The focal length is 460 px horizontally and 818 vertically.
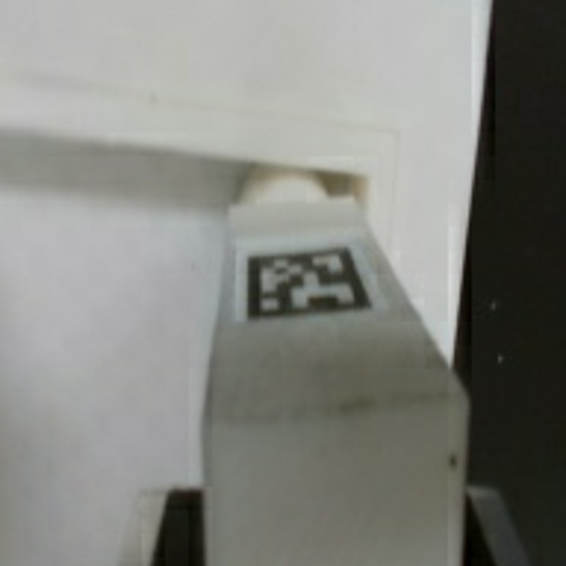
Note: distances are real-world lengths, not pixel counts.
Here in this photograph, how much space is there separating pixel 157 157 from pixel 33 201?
0.038 meters

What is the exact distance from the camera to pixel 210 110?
0.376 feet

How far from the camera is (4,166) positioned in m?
0.141

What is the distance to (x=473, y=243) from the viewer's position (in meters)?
0.155

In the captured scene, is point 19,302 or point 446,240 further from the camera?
point 19,302

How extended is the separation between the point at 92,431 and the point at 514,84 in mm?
151

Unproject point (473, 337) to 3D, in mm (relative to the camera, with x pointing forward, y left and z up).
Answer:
(162, -66, -11)

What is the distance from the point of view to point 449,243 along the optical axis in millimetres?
123

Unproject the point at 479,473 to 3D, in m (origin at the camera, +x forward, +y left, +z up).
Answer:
(0.172, -0.072, -0.039)

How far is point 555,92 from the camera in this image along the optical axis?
14.7 centimetres

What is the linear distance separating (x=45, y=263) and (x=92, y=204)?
0.019 meters

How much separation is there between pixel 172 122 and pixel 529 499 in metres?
0.151

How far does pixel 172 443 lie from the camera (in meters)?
0.160

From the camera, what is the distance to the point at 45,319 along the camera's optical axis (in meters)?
0.150

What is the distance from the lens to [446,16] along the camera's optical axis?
0.369ft

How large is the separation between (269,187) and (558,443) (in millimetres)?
126

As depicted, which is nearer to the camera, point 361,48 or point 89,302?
point 361,48

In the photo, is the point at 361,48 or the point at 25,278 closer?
the point at 361,48

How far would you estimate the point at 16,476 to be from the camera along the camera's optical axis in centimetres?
16.0

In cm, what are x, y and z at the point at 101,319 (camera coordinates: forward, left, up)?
(15.1, 5.8, -0.7)
